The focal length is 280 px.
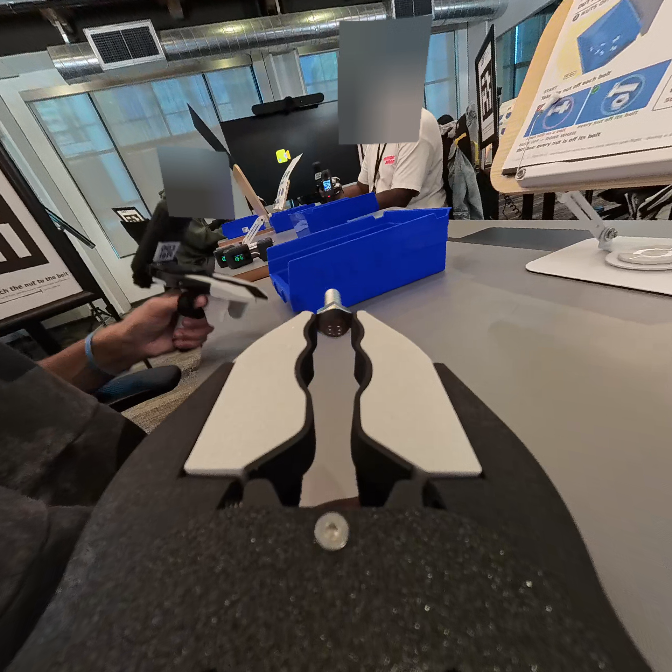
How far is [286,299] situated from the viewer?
468 millimetres

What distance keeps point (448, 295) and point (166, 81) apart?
5550 millimetres

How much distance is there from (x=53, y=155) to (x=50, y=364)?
17.474 feet

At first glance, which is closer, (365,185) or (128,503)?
(128,503)

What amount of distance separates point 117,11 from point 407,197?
4.515 m

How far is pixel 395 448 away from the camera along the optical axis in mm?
67

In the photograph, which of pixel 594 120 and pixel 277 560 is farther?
pixel 594 120

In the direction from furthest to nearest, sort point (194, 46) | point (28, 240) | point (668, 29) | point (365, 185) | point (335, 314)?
point (194, 46) > point (365, 185) > point (28, 240) > point (668, 29) > point (335, 314)

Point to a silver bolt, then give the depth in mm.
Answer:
(333, 316), 133 mm

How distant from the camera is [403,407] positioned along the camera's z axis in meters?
0.078

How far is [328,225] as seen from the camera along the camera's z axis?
1.007 m

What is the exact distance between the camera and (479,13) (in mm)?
4291

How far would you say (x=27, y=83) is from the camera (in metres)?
3.371

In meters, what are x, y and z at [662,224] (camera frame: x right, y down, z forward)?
(0.514, -0.176, 0.444)

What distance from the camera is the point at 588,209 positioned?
1.242 ft

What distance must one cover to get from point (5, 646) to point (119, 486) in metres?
0.209

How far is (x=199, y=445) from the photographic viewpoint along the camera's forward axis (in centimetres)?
6.8

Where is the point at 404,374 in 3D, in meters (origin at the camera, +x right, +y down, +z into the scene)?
(0.022, 0.012, 0.089)
